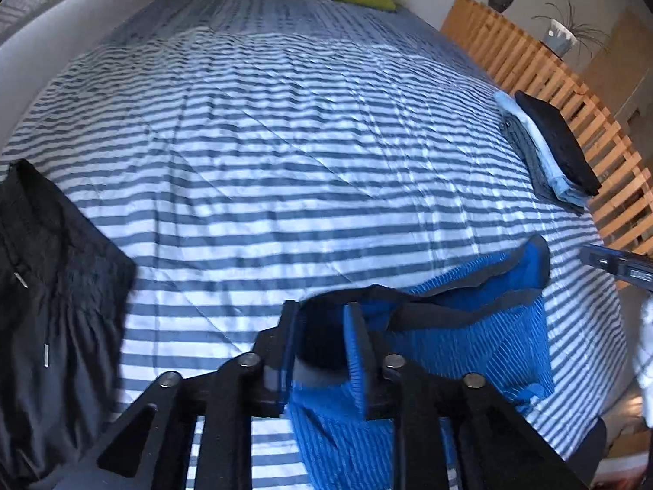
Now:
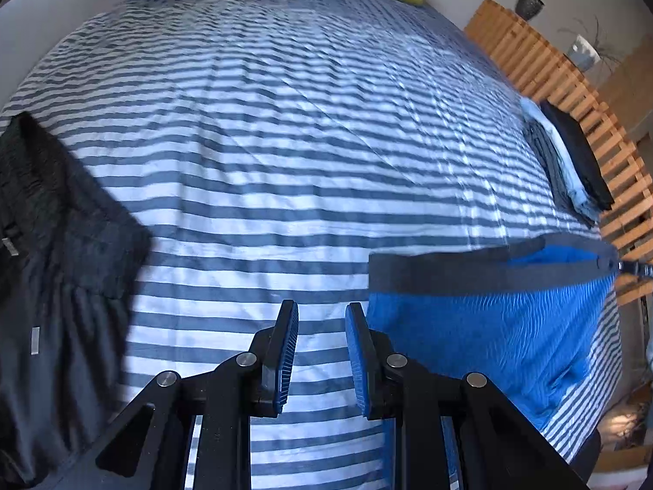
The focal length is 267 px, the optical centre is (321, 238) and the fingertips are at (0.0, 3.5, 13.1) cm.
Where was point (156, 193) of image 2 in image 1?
[137, 229]
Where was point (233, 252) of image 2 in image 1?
[202, 275]
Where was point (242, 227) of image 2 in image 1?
[208, 253]
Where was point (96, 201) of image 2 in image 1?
[89, 239]
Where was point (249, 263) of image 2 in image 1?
[214, 284]
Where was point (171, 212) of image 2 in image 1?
[149, 245]
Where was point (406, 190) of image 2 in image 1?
[360, 204]
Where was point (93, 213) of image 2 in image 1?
[86, 249]
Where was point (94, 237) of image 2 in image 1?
[88, 269]
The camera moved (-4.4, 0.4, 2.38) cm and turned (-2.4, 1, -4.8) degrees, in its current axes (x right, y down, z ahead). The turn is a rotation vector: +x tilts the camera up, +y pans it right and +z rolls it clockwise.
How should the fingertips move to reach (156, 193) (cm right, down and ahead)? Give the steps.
Same point in image 1: (137, 229)
Lens distortion: too large to triangulate
Estimated depth ≈ 17.6 cm
Right of the camera ≈ -12.7 cm
Down from the camera ≈ -3.5 cm
Offset = (right, down, depth) - fingertips = (-12.7, -3.5, 17.6) - (0.0, 3.5, 13.1) = (-12.7, -7.0, 4.5) cm
Between the fingers? no
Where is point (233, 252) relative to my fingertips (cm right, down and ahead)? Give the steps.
Same point in image 1: (202, 275)
Lens distortion: too large to triangulate
Estimated depth ≈ 18.3 cm
Right of the camera ≈ -6.2 cm
Down from the camera ≈ 1.0 cm
Offset = (right, down, depth) - fingertips = (-6.2, 1.0, 18.3) - (0.0, 3.5, 13.1) = (-6.2, -2.5, 5.2) cm
Between the fingers? no
